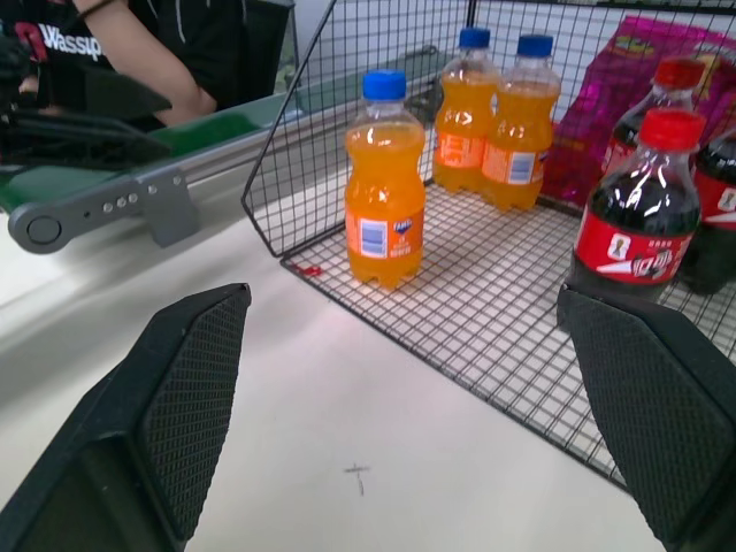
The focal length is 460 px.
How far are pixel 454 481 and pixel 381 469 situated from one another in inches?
1.58

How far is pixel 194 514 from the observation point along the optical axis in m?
0.070

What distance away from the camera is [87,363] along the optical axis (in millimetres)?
311

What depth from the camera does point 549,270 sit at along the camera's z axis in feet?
1.274

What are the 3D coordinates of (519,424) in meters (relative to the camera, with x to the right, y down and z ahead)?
(0.094, 0.091, 0.271)

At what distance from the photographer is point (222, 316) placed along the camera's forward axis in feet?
0.280

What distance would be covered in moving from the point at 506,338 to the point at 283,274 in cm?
18.9

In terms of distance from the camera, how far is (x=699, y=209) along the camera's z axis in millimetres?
255

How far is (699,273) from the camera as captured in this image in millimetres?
347

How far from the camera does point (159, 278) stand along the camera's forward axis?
0.388 m

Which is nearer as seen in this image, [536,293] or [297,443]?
[297,443]

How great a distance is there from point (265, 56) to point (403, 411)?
0.837 metres

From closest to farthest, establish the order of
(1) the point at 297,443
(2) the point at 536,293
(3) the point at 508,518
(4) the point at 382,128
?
1. (3) the point at 508,518
2. (1) the point at 297,443
3. (4) the point at 382,128
4. (2) the point at 536,293

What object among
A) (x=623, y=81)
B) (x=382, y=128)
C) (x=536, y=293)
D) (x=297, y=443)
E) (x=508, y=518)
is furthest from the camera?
(x=623, y=81)

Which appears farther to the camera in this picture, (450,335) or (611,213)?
(450,335)

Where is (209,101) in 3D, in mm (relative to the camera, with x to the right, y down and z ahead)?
(-277, -311, 813)

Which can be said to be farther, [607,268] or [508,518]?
[607,268]

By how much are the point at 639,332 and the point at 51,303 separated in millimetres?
416

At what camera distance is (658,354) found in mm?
68

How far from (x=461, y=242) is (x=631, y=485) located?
1.170 ft

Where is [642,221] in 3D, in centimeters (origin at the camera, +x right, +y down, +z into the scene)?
(15.6, -3.0, 25.2)

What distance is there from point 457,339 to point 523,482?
0.350 ft

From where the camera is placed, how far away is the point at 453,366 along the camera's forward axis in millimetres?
307
